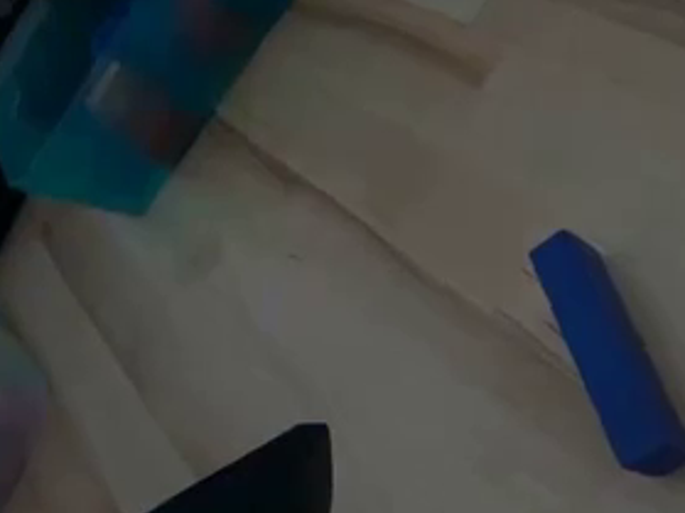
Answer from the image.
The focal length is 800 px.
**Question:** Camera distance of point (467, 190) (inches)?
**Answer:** 12.1 in

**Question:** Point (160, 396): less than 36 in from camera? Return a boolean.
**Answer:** True

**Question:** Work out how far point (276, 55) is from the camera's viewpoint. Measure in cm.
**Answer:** 43.2 cm

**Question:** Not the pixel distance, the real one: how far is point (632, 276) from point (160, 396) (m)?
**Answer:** 0.249 m

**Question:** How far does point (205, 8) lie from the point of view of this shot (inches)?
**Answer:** 16.6 in

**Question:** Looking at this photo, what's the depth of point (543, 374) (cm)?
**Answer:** 25.6 cm

